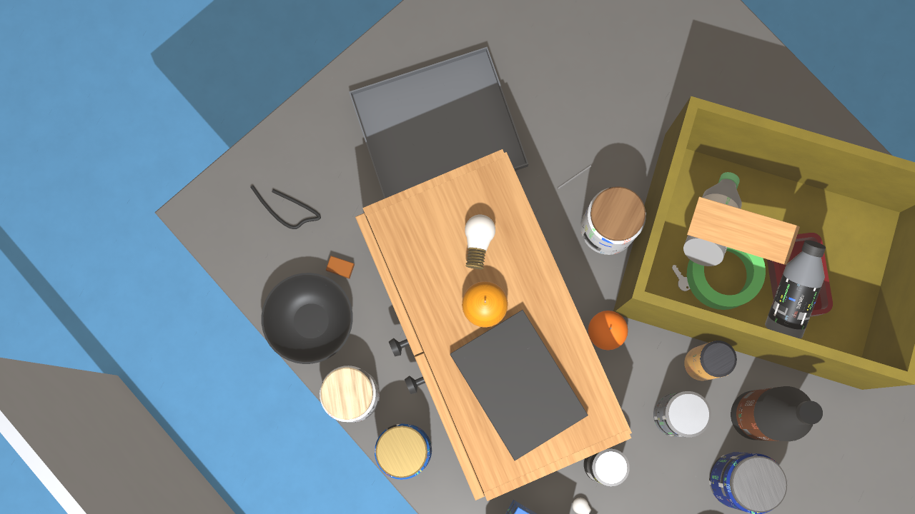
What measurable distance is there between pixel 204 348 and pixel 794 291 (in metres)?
1.401

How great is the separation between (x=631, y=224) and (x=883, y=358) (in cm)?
41.6

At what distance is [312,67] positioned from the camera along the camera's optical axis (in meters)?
2.698

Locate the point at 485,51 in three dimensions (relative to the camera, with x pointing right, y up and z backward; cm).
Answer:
(4.5, 33.1, -191.8)

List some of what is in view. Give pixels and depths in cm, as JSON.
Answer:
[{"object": "bulb", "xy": [478, 239], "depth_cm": 163.7}, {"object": "key", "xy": [682, 279], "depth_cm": 186.2}]

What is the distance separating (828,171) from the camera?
1784 millimetres

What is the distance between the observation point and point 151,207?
2.655 meters

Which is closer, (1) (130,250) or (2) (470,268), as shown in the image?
(2) (470,268)

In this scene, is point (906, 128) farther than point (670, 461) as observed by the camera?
Yes

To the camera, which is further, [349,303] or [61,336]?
[61,336]

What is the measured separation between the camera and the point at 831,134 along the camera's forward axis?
1.900 metres

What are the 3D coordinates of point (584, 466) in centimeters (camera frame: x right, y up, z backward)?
(19.3, -31.9, -181.5)

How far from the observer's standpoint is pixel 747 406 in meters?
1.735

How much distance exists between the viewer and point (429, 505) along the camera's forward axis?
5.978 ft

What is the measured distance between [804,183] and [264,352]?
1.251 m

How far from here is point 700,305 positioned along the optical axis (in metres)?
1.860

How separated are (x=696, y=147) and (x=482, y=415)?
22.29 inches

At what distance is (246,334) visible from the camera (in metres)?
2.613
